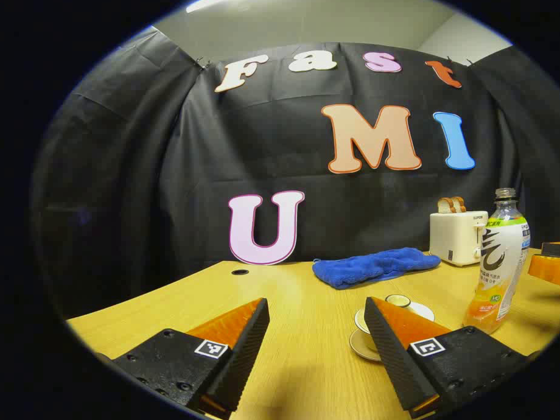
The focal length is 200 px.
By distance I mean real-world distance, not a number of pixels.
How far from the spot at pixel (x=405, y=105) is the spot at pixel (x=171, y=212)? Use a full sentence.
The vector from the spot at pixel (x=171, y=212) to the spot at pixel (x=405, y=105) has a length of 107.1 cm.
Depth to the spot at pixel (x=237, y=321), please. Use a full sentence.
The spot at pixel (x=237, y=321) is at a depth of 10.3 cm.
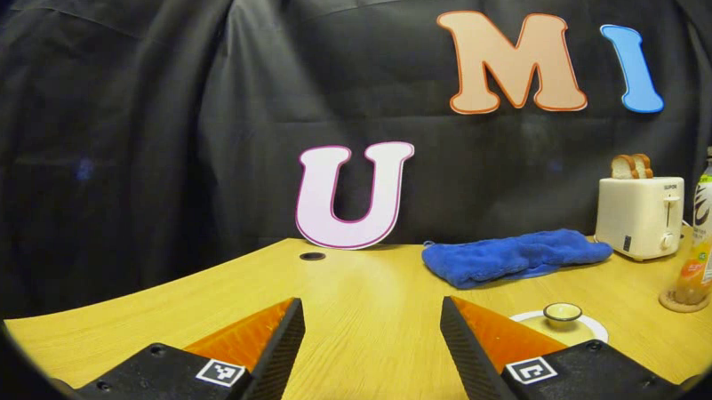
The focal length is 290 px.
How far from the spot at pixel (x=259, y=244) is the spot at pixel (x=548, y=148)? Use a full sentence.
The vector from the spot at pixel (x=548, y=148) to the spot at pixel (x=259, y=244) has a length of 80.9 cm.
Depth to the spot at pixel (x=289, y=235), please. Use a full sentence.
The spot at pixel (x=289, y=235) is at a depth of 74.9 cm.
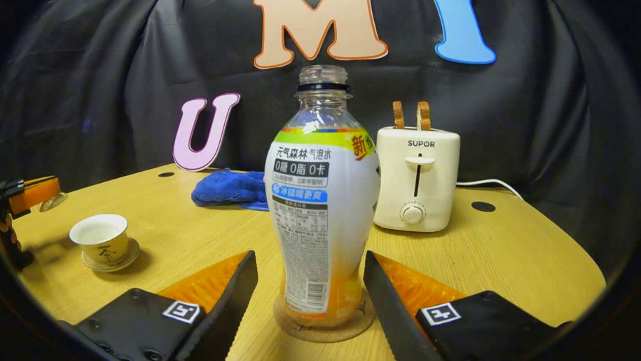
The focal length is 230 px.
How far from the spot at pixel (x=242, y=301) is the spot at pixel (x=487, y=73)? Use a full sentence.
The vector from the spot at pixel (x=487, y=73) to the spot at pixel (x=242, y=301) has a length of 63.8 cm.
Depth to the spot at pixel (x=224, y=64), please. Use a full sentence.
The spot at pixel (x=224, y=64) is at a depth of 65.0 cm.
